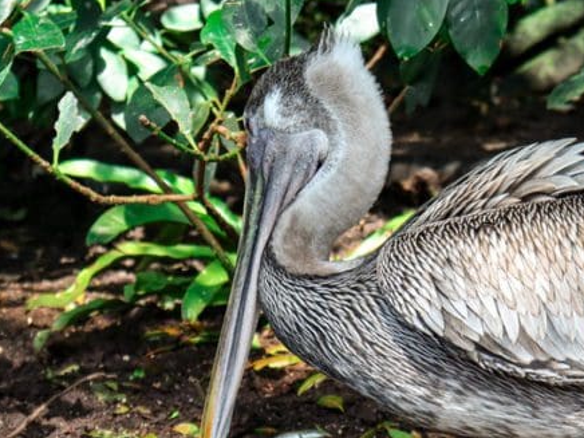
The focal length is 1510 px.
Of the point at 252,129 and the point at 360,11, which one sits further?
the point at 360,11

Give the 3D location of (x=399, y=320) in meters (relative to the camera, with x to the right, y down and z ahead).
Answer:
(0.30, 0.28, 4.22)

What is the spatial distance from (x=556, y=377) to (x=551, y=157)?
2.19 feet

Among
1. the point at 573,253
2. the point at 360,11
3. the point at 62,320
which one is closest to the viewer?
the point at 573,253

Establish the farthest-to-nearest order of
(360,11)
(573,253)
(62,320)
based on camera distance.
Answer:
(62,320) > (360,11) > (573,253)

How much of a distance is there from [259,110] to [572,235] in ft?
3.33

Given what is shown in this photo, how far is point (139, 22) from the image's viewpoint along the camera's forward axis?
562cm

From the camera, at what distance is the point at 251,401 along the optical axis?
589cm

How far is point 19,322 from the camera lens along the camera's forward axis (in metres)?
6.77

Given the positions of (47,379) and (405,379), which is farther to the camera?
(47,379)

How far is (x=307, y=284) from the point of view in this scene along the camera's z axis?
4386mm

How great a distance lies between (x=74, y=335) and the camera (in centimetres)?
651

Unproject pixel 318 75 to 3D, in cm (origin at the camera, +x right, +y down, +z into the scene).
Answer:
(8, -42, 449)

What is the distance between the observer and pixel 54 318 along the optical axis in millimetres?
6827

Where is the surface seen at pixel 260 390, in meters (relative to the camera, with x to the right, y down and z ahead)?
(-0.12, 0.67, 6.00)

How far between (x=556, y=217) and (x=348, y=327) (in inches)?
26.2

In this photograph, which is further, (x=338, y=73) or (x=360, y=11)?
(x=360, y=11)

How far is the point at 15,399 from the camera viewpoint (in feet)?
19.6

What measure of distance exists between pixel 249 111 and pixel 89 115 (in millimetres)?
1247

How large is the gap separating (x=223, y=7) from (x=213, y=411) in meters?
1.26

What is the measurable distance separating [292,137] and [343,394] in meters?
1.72

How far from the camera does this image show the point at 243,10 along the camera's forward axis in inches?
183

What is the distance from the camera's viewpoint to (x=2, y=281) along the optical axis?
729cm
